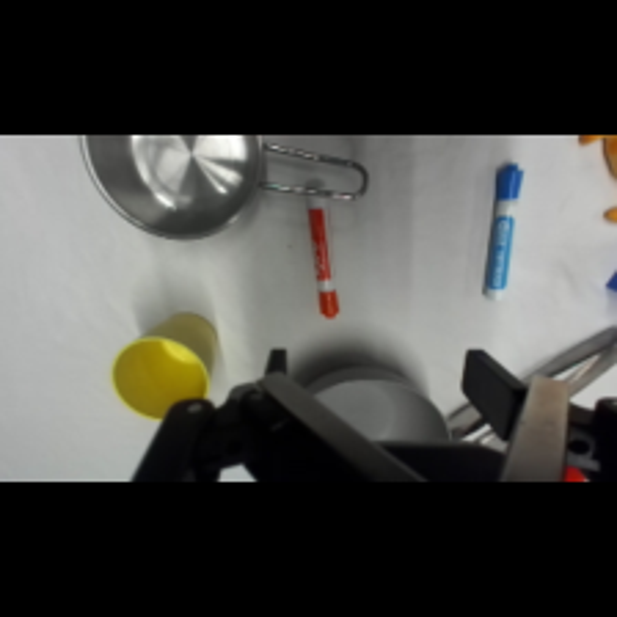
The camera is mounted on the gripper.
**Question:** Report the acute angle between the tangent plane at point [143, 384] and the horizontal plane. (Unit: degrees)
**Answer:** 81 degrees

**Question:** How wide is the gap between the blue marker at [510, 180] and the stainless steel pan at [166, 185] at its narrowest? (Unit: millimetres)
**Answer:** 132 millimeters

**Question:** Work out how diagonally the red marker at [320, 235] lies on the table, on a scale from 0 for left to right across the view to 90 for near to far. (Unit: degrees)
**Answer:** 82 degrees

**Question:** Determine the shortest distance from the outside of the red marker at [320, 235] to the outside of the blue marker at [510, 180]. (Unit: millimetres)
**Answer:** 146 millimeters

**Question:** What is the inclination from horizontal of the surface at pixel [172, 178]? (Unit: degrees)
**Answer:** 2 degrees

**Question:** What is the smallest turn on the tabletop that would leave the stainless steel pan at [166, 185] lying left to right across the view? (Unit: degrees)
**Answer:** 0 degrees

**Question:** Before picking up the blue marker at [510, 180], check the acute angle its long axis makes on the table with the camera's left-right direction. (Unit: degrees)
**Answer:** 87 degrees

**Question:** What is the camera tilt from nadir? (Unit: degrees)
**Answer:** 19 degrees

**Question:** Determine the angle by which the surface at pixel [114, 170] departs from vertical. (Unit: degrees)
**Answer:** 7 degrees

